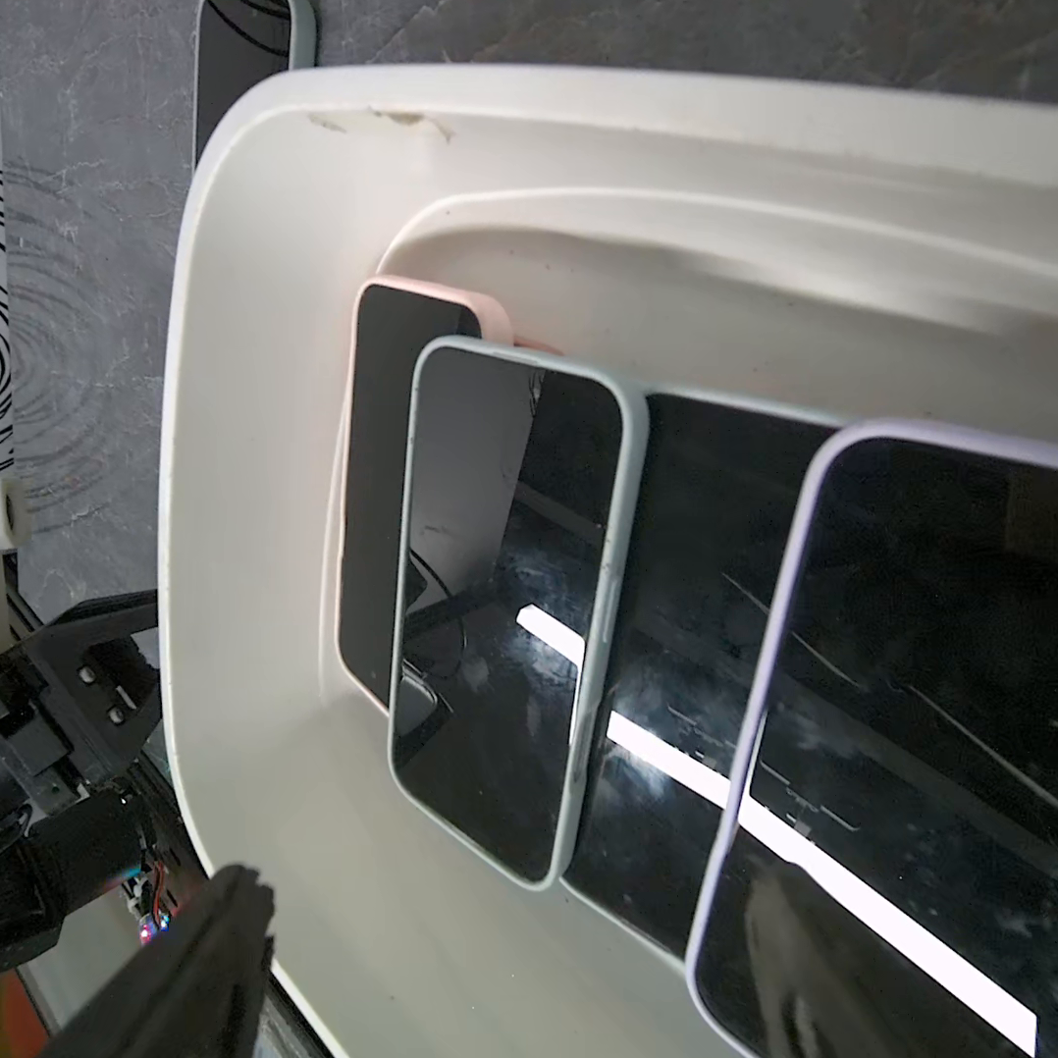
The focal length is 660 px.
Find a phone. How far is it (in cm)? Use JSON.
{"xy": [526, 447], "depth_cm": 17.6}
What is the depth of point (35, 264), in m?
0.46
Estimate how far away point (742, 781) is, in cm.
15.6
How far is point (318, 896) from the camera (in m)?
0.26
